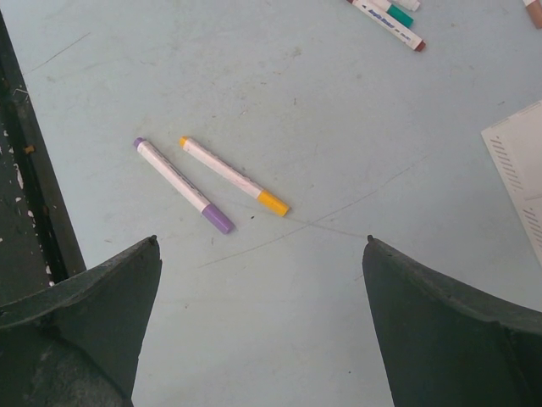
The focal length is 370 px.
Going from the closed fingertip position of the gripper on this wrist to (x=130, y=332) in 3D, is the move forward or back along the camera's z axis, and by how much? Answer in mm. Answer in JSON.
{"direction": "back", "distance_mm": 36}

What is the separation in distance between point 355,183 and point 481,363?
310 millimetres

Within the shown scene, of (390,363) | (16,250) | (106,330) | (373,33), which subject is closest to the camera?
(106,330)

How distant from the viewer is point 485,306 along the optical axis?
0.265 ft

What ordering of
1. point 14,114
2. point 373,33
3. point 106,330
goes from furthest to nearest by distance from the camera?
point 373,33, point 14,114, point 106,330

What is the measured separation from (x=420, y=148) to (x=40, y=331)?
387 millimetres

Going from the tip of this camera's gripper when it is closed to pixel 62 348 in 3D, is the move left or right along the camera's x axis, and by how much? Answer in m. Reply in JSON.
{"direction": "left", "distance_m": 0.039}

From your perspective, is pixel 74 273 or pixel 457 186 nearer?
pixel 74 273

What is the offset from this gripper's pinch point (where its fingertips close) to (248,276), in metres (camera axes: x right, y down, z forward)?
(-0.017, 0.052, 0.193)

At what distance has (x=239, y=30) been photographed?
38.2cm

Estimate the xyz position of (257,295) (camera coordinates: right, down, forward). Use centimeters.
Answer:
(-1.3, 8.6, 34.1)

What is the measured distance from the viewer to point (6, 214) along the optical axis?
321 millimetres

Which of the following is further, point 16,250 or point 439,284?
point 16,250

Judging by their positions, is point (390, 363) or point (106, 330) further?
point (390, 363)

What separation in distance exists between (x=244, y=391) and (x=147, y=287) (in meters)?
0.240

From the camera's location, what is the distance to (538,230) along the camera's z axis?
37.2 centimetres

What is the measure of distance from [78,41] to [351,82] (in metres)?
0.281

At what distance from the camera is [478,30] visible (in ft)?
1.382

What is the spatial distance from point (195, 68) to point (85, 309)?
0.329 metres

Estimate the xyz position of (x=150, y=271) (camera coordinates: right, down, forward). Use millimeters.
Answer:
(-45, 25, 134)

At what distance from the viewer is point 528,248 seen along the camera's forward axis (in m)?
0.384

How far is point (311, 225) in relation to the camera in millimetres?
359

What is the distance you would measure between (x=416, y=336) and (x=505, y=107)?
40.8 cm

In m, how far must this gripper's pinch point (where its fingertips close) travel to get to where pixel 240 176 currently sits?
0.204

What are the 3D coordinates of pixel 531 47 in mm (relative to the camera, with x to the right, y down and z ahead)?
(303, -181, 426)

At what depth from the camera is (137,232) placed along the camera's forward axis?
33.6cm

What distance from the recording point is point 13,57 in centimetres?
35.2
